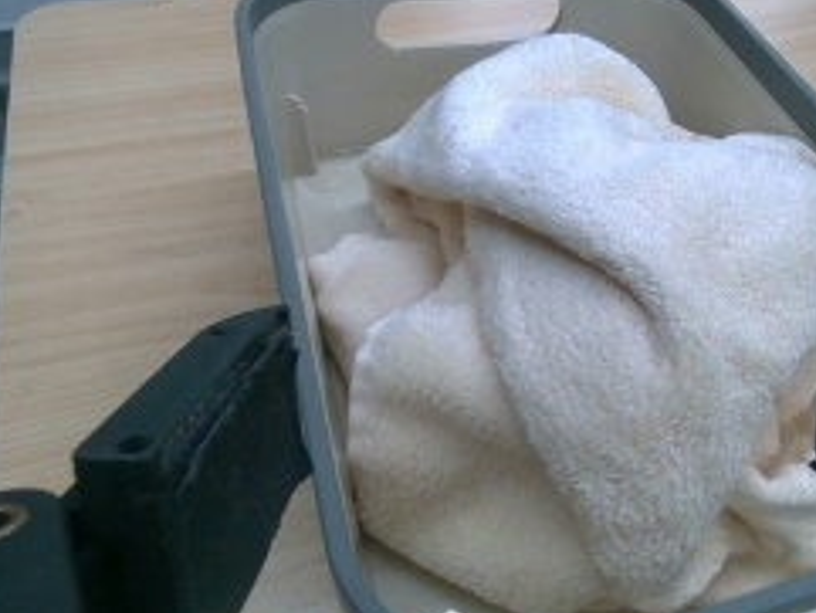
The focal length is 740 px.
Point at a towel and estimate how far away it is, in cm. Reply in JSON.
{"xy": [577, 316], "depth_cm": 17.4}
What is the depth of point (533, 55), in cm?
25.6
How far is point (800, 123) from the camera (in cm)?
26.6
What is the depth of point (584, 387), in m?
0.169
